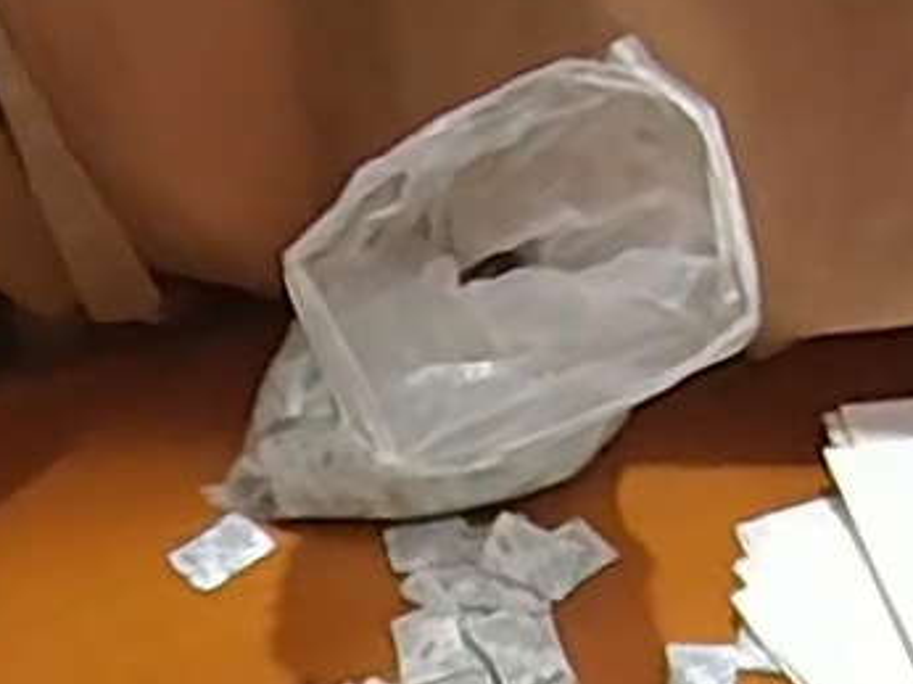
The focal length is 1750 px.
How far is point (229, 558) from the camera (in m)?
0.791
